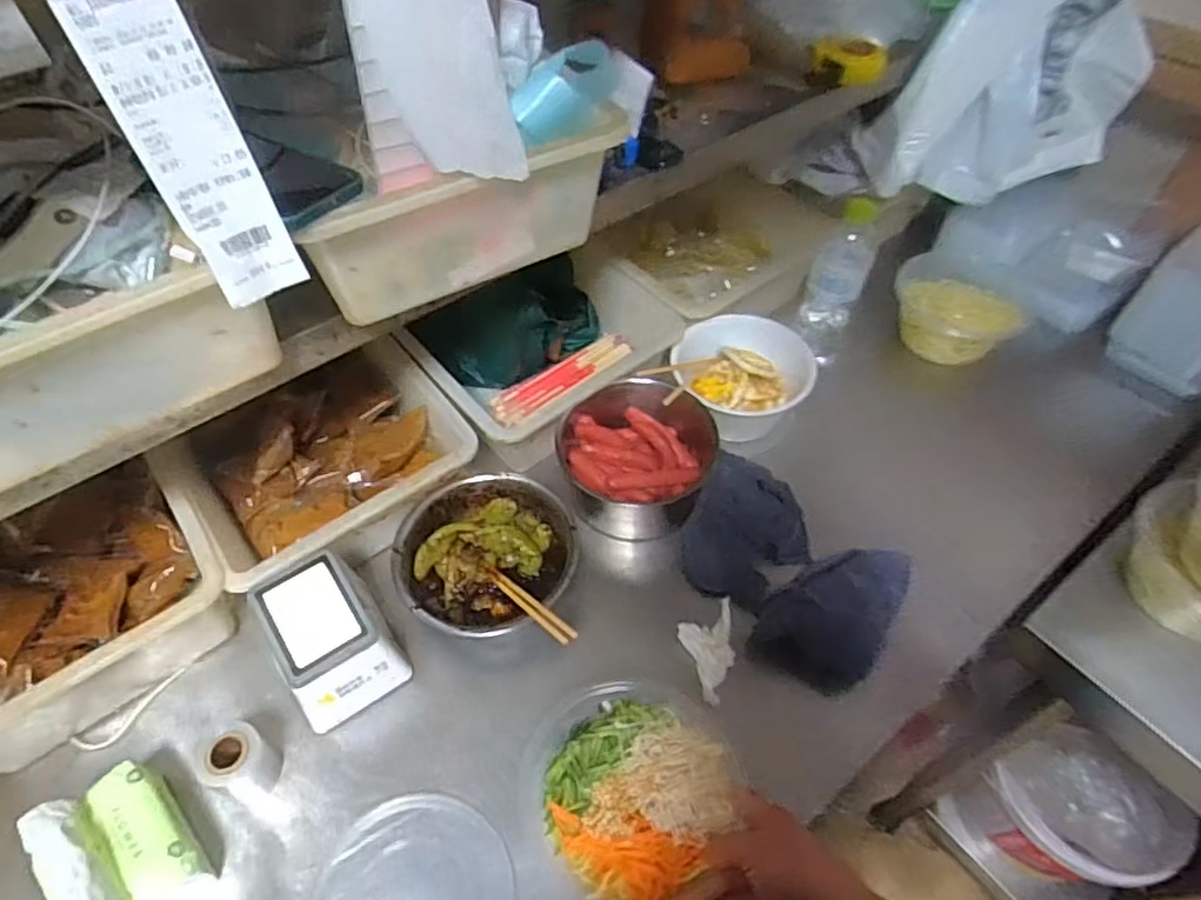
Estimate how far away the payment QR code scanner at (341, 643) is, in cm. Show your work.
Edges: (288, 571), (368, 708)
Real size ≈ 14.9 cm
Size in pixels = sqrt((368 - 288)^2 + (708 - 571)^2) = 159 px
Focal length ≈ 680 px
Depth = focal length * real size / size in pixels = 680 * 14.9 / 159 = 63.7 cm
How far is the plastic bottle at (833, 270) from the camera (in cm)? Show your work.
Edges: (878, 199), (815, 355)
Real size ≈ 20.7 cm
Size in pixels = sqrt((878 - 815)^2 + (355 - 199)^2) = 168 px
Depth = focal length * real size / size in pixels = 680 * 20.7 / 168 = 83.8 cm
